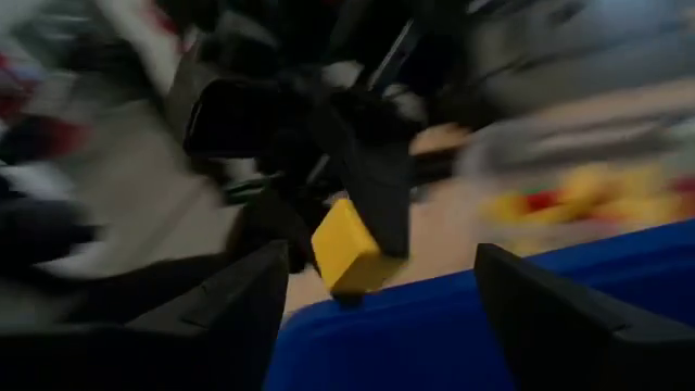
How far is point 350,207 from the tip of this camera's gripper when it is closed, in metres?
0.049

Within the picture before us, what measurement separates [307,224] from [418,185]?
1.693 feet

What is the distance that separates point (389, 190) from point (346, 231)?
25 millimetres

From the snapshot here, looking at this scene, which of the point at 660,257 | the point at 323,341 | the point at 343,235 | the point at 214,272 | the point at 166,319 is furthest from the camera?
the point at 214,272

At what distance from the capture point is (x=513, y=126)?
20.07 inches

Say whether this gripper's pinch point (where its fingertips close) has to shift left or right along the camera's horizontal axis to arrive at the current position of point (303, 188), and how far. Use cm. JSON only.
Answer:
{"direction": "left", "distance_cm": 3.8}

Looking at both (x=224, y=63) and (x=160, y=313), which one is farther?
(x=224, y=63)

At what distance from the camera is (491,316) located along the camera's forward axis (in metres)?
0.096

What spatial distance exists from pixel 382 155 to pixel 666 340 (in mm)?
126

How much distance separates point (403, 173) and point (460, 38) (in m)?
0.075

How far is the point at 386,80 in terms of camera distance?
7.01 inches

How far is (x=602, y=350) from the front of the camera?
0.192 ft

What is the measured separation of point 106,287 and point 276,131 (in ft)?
2.243

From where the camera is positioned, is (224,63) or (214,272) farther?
(214,272)

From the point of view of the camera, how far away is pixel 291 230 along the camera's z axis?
20.5cm

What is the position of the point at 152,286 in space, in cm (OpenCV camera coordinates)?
(-38.7, 17.5, 68.2)

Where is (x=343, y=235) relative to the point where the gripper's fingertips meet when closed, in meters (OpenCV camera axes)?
(-0.013, -0.002, 0.042)

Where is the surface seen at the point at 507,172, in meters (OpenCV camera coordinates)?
(0.240, -0.037, 0.534)

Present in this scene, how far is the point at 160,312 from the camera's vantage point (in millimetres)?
64

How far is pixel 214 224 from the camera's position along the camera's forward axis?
2162mm

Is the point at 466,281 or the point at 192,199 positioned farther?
the point at 192,199

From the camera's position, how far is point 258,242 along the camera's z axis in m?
0.217

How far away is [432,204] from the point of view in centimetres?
62.8

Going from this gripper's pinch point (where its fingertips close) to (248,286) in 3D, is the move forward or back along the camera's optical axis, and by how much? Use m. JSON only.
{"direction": "back", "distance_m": 0.034}

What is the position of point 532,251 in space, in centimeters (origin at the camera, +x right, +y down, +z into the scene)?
(17.1, 5.1, 32.8)

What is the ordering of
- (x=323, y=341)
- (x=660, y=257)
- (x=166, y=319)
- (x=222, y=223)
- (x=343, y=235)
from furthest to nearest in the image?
1. (x=222, y=223)
2. (x=323, y=341)
3. (x=660, y=257)
4. (x=343, y=235)
5. (x=166, y=319)

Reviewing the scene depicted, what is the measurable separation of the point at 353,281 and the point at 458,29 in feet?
0.430
